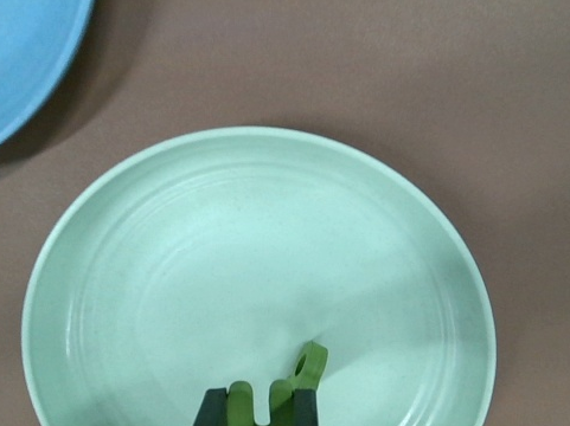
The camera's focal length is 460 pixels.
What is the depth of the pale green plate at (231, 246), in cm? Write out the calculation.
True size ≈ 18.5 cm
Edges: (28, 293), (489, 302)
Size in the image = sqrt((489 - 28)^2 + (302 - 293)^2) = 461 px
Depth = focal length * true size / size in the image = 460 * 18.5 / 461 = 18.5 cm
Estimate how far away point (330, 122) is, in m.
0.194
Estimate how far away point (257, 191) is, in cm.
19.5
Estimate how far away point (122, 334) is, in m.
0.213
